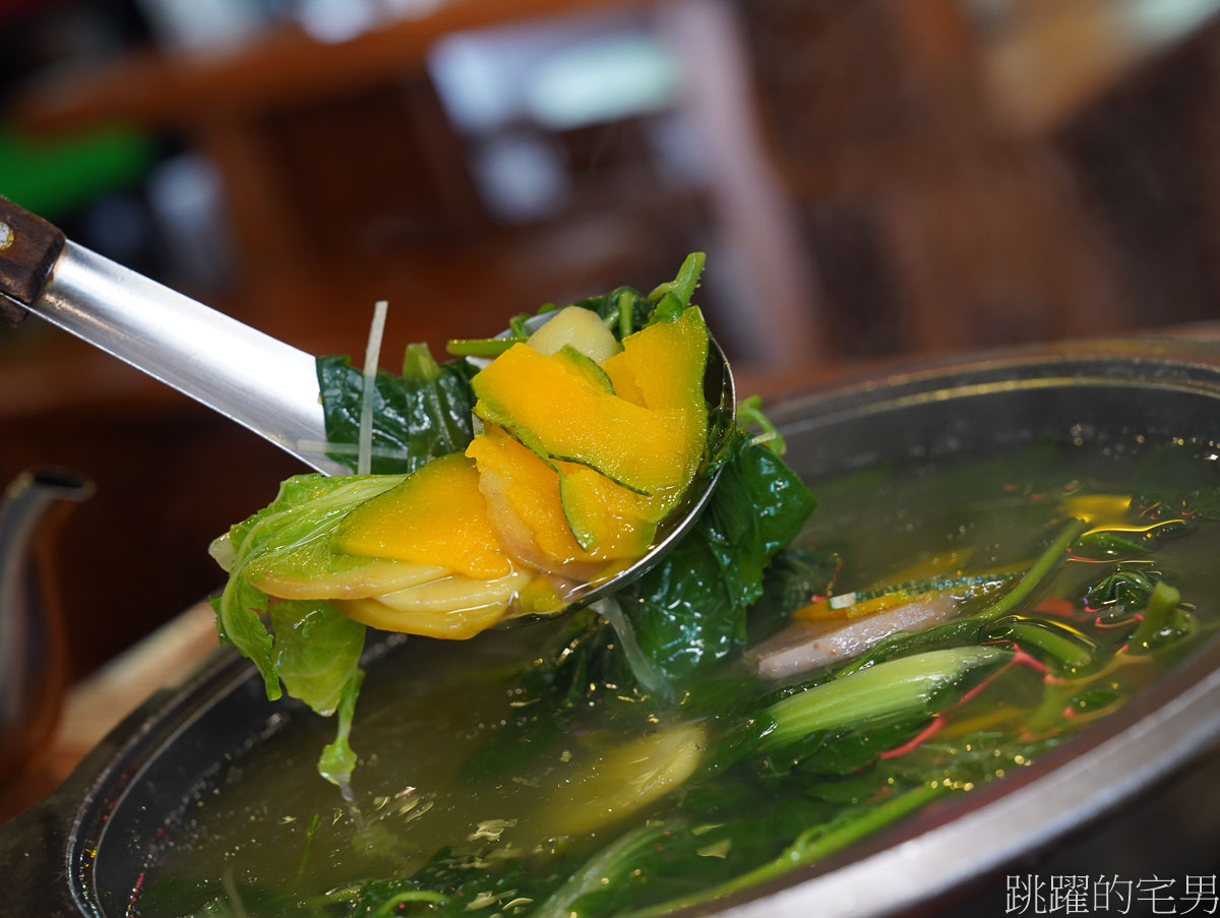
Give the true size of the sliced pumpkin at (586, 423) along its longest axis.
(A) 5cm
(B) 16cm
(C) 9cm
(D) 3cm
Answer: (A) 5cm
